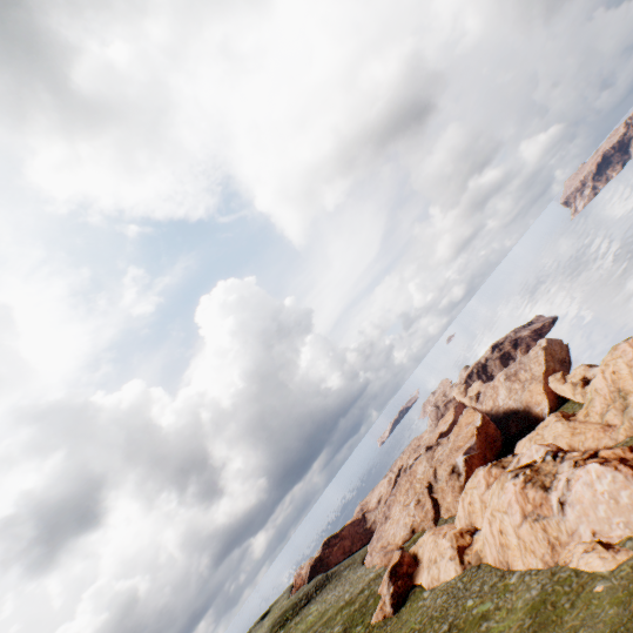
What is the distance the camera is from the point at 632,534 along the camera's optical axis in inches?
1024

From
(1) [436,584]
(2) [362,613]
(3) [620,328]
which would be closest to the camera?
(1) [436,584]

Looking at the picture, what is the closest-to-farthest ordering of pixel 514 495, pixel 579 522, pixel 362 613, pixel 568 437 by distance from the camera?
1. pixel 579 522
2. pixel 514 495
3. pixel 568 437
4. pixel 362 613

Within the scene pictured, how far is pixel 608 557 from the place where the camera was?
2526cm

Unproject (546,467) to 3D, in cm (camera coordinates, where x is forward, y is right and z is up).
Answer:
(3392, 2117, -1381)

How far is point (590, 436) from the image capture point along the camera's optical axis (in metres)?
45.3

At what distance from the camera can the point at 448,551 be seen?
44.3m

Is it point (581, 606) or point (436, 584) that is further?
point (436, 584)

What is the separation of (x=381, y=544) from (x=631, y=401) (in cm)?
5264

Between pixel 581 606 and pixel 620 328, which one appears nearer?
pixel 581 606

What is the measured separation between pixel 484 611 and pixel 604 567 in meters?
11.1

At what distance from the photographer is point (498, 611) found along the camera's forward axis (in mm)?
29707

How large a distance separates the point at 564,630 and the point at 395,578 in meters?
33.9

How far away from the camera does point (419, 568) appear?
51.3 m

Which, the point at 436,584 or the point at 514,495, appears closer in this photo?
the point at 514,495

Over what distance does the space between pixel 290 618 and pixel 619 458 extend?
70.4 meters

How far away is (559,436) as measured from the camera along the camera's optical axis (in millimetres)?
50176

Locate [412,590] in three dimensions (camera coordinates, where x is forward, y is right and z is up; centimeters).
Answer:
(4833, 1247, -3475)

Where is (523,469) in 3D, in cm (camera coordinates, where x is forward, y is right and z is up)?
(3769, 2109, -1542)

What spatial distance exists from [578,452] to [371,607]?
36415 mm

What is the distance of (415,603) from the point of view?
4419 centimetres

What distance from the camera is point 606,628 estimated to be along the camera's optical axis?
64.0 ft

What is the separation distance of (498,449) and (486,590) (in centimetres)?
4799
